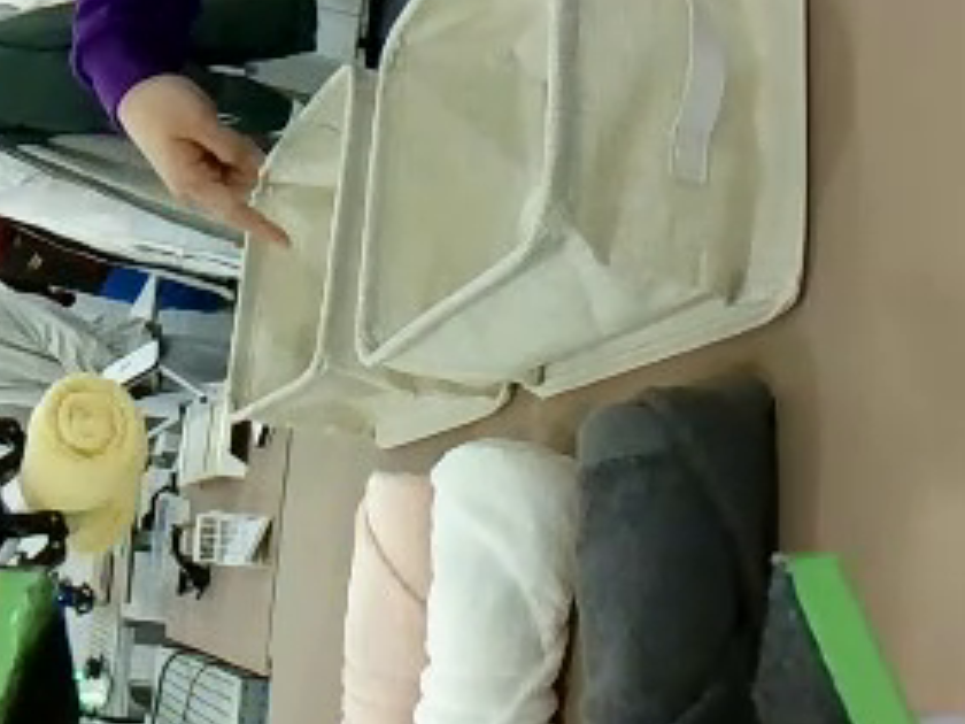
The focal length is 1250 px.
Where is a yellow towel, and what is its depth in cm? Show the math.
Location: (80, 474)
Endpoints: (69, 536), (100, 380)
Apparent span = √((100 − 69)² + (536 − 380)²) = 159 px
Actual span ≈ 11.3 cm
Distance from the camera = focal length × actual span / apparent span = 1250 × 11.3 / 159 = 88.8 cm
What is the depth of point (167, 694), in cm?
286.4
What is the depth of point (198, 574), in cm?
277.6
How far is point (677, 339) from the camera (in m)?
0.60
